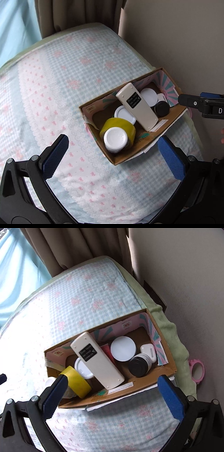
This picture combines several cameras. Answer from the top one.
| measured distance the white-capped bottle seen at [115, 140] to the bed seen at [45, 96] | 13 inches. |
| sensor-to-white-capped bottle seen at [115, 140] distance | 8 inches. |
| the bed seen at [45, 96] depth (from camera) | 14 inches. |
